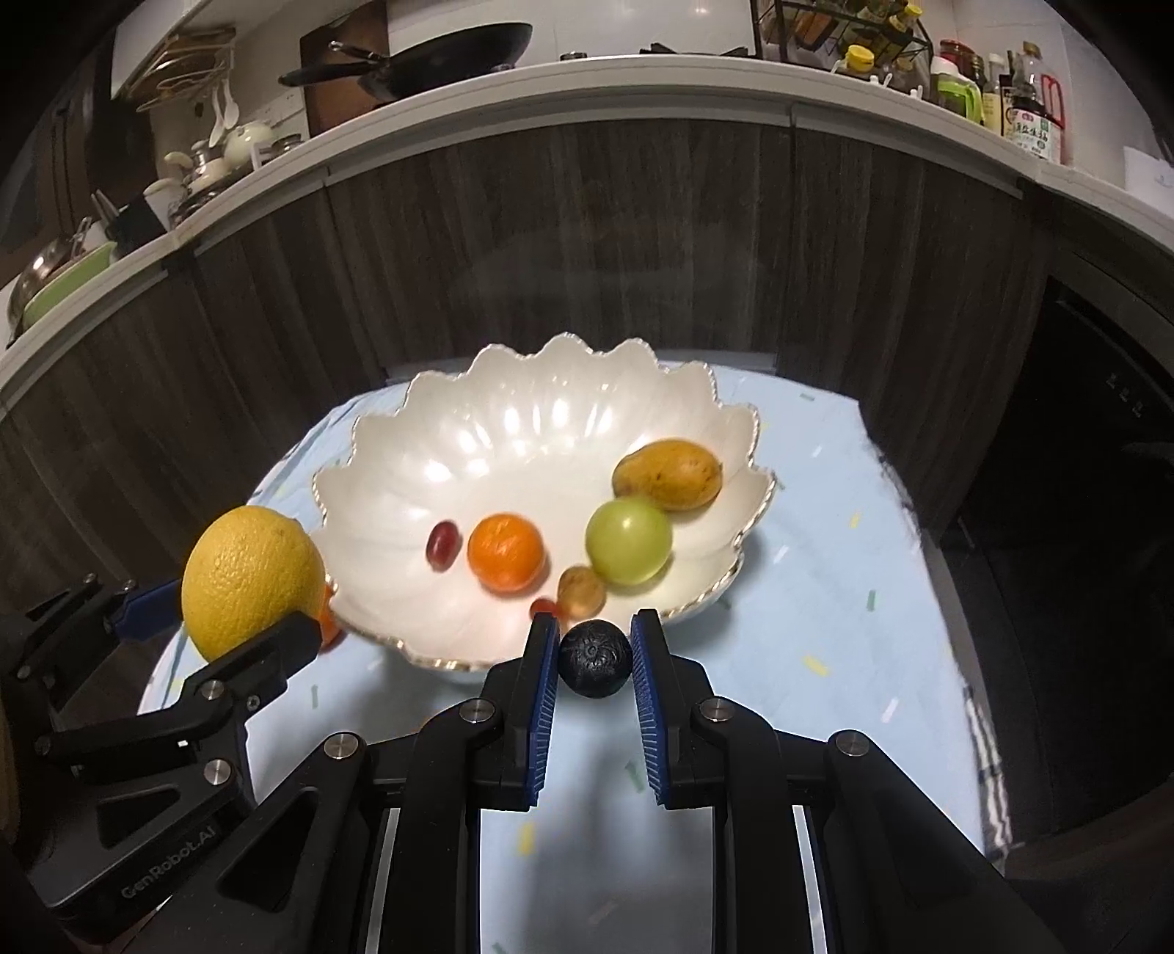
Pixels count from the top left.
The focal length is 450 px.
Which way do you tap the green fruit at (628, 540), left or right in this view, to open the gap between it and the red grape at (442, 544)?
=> right
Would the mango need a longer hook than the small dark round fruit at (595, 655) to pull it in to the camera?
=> yes
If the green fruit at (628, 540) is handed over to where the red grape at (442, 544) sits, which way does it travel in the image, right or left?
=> left
